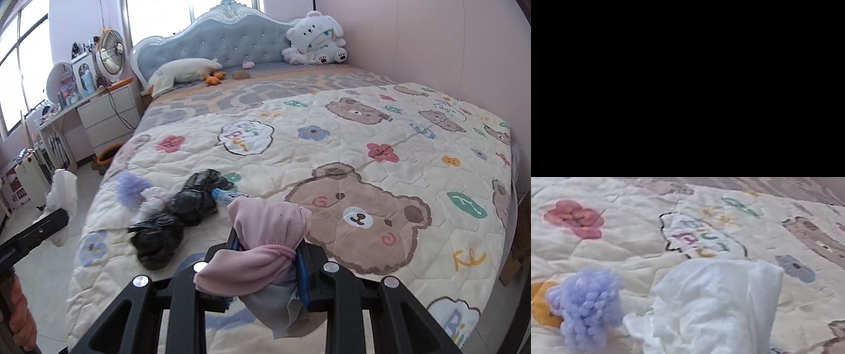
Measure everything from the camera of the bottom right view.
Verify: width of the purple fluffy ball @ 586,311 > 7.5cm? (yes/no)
No.
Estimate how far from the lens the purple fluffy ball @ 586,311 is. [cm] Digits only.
24.6
